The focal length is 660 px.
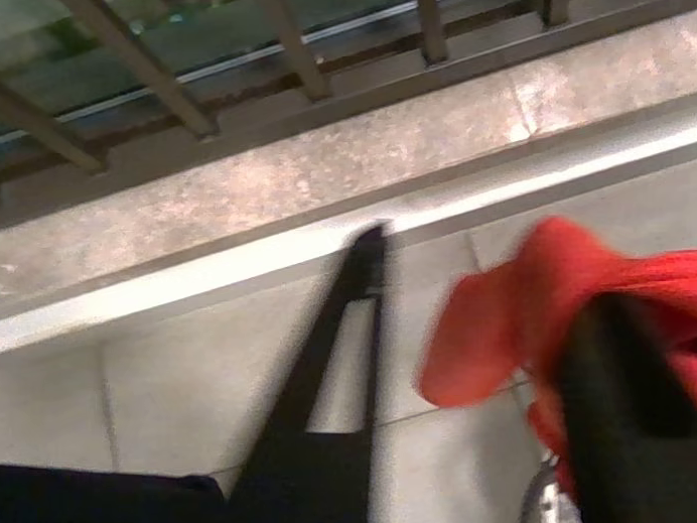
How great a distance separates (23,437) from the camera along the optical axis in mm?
1062

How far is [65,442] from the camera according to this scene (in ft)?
3.429

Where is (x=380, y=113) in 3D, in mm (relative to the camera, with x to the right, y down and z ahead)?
(38, -170, 751)

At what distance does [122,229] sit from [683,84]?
0.655m

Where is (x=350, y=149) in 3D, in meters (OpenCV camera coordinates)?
(0.004, -0.128, 0.750)

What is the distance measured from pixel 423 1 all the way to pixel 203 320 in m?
0.620

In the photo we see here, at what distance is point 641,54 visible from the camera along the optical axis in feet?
2.286

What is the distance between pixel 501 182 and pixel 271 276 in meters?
0.361

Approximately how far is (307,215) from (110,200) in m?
0.237

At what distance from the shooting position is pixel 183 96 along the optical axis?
0.664 metres

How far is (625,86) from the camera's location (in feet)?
2.277

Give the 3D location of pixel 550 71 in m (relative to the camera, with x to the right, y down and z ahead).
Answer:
(0.227, -0.214, 0.716)

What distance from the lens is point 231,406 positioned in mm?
999

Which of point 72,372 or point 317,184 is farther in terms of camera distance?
point 72,372

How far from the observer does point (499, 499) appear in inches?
34.79

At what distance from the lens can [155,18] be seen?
0.614m

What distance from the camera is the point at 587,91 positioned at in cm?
70.2

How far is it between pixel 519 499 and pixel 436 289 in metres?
0.317

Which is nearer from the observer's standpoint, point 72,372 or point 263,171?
point 263,171

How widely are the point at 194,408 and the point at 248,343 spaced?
12.6 cm
